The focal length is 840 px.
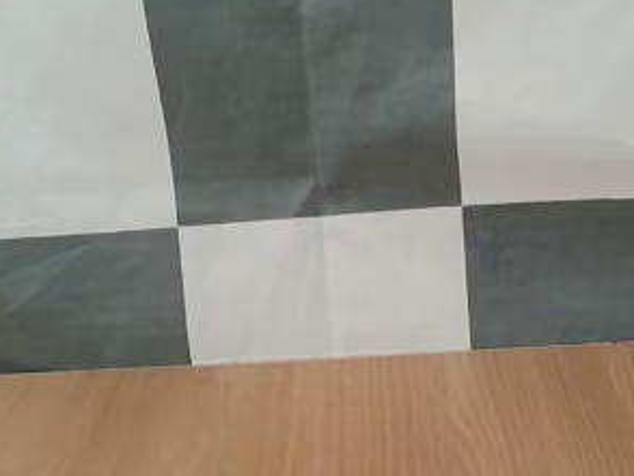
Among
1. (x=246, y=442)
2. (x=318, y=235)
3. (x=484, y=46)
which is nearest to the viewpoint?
(x=246, y=442)

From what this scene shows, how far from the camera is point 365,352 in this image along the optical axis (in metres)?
0.469

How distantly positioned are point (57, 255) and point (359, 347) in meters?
0.177

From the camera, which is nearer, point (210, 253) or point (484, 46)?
point (484, 46)

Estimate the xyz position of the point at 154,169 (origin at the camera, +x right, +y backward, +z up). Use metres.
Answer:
(-0.087, -0.462, 0.036)

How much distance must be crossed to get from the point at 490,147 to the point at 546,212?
45 mm

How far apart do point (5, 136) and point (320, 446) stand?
24.5 cm

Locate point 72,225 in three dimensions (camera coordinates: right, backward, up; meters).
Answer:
(-0.135, -0.473, 0.006)

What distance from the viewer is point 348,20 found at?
16.86 inches

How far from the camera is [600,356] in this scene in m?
0.411

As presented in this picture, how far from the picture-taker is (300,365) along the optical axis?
1.371 ft

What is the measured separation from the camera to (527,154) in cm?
42.9

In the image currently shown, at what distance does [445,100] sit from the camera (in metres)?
0.431

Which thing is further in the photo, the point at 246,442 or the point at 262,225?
the point at 262,225

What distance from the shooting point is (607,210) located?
0.429m

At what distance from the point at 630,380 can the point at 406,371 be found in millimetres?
109

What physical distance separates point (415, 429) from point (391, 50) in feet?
0.621

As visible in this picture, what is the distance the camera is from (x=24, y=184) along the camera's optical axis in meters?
0.470

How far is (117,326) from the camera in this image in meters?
0.482

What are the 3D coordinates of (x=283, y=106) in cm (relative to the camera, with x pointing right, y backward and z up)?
(-1.7, -44.6, 6.7)

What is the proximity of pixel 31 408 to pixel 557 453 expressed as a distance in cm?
24.9

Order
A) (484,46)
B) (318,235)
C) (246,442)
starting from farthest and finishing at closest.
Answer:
(318,235) > (484,46) > (246,442)

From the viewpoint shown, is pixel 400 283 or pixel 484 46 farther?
pixel 400 283
